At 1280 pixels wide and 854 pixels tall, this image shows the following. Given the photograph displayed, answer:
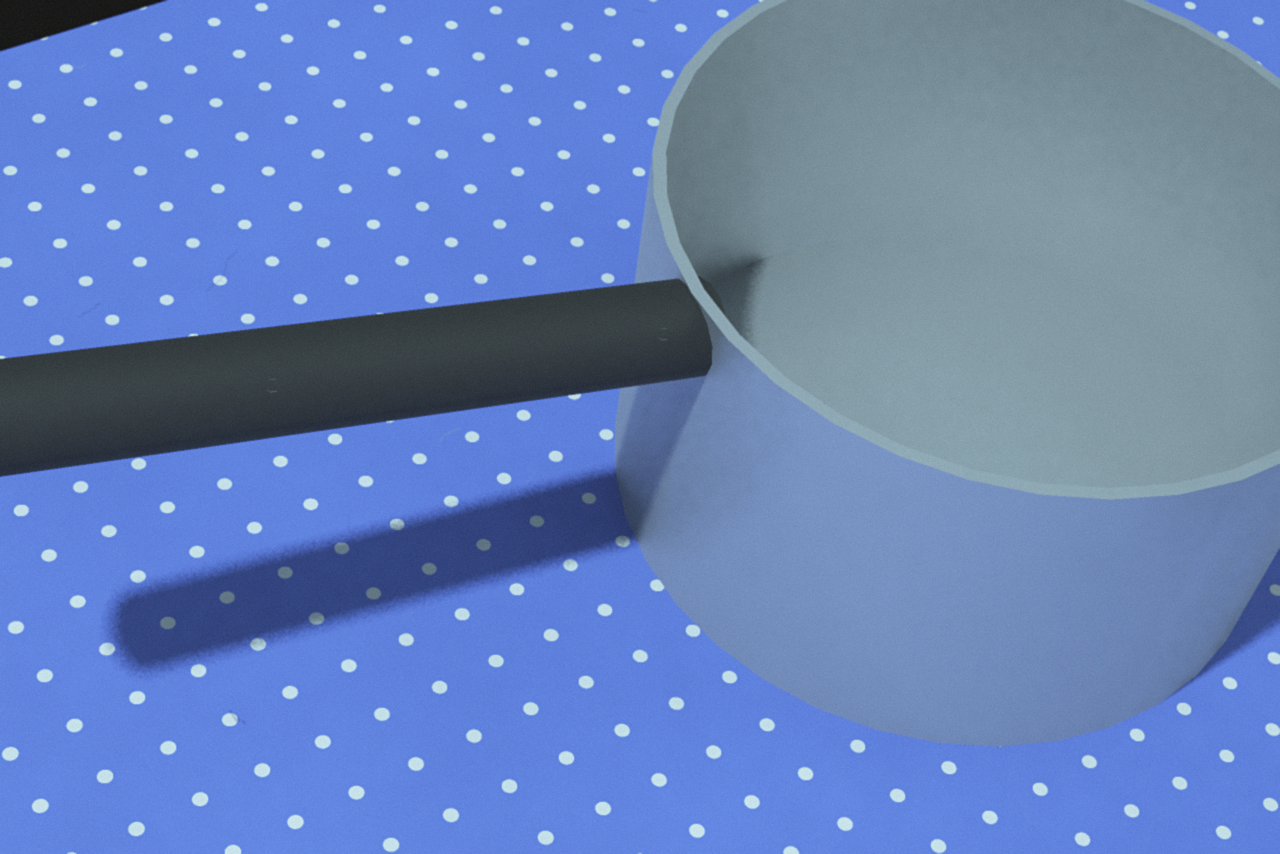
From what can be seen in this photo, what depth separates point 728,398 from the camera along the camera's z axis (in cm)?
52.1

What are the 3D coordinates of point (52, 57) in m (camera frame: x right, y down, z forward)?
(-0.163, -0.103, 0.679)

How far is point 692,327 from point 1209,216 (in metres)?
0.17

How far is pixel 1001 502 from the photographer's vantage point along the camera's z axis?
497mm

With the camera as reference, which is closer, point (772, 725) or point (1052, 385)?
point (772, 725)

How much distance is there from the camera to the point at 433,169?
0.67 metres

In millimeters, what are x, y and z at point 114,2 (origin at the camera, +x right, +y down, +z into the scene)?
(-232, -187, 1079)

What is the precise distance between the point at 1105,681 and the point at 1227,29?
0.911ft

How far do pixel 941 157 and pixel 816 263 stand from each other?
44mm

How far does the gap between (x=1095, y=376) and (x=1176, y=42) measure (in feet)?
0.30

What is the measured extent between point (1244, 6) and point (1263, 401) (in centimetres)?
19.4

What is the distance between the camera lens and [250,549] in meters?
0.58

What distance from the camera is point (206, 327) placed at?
62.2 centimetres

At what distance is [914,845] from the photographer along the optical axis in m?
0.55

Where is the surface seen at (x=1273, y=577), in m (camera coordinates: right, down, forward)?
(0.158, 0.038, 0.611)

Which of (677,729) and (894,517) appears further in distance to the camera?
(677,729)

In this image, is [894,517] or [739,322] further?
[739,322]

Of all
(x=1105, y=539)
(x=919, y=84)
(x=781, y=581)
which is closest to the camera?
(x=1105, y=539)

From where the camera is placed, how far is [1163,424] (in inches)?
25.01

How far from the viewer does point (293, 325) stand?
1.570 ft

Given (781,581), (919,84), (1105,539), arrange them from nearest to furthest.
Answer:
(1105,539) < (781,581) < (919,84)

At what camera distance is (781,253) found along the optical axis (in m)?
0.66
